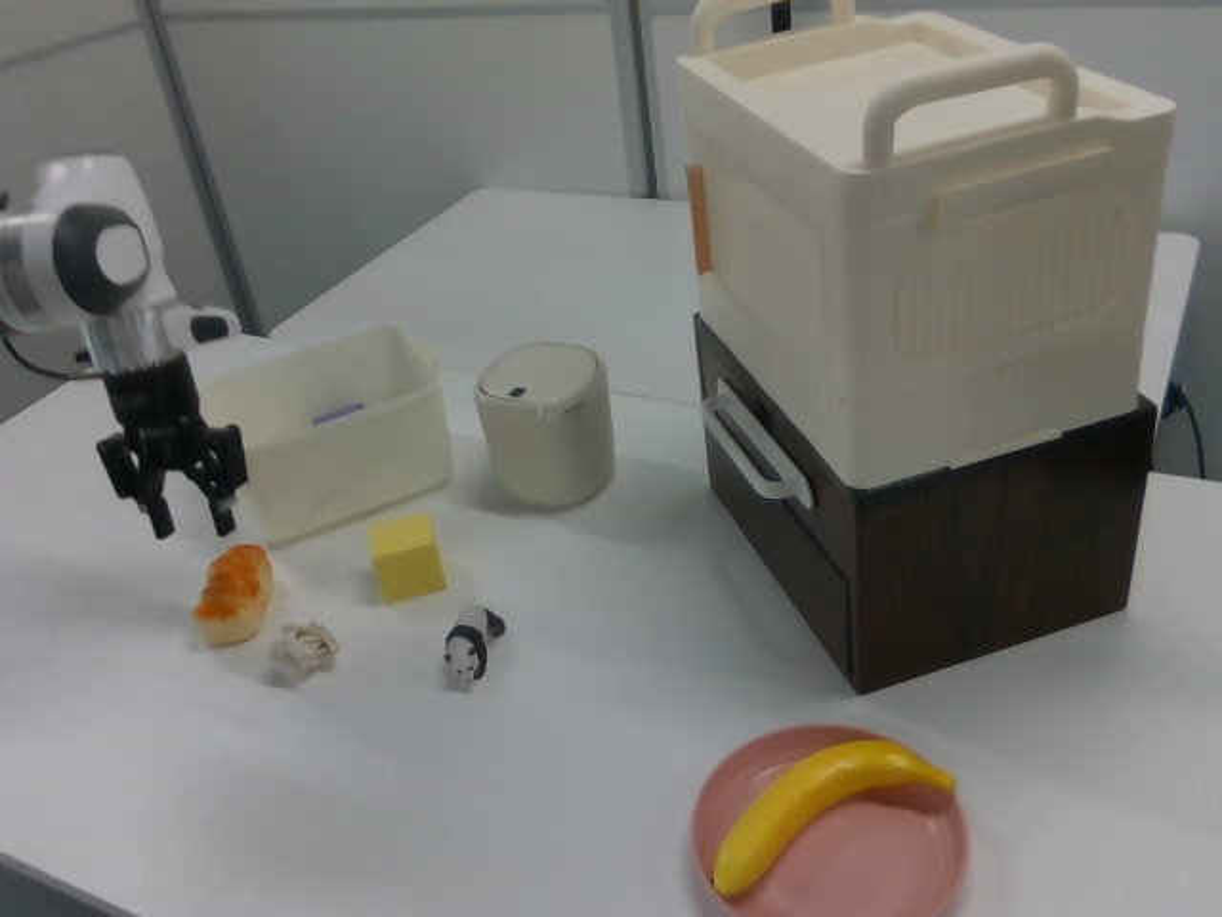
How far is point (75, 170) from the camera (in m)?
0.961
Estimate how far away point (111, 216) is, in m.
0.947
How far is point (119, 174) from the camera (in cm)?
98.6
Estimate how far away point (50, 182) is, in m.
0.955
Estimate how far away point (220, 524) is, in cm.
109.3
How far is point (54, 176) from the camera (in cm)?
95.8
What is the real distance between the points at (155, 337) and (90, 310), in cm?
9.8
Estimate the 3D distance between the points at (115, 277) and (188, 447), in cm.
19.3
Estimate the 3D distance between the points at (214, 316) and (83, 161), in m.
0.167
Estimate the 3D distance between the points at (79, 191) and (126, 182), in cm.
5.5
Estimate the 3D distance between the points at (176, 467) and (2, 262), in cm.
25.1
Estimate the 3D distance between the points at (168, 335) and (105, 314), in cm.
8.7
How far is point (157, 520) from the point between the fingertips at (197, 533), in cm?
3.9
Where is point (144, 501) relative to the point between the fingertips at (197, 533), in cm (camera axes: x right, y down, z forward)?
-4.6, -3.2, -1.3
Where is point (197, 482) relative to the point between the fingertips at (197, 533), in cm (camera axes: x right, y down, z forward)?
1.4, -5.0, -3.9
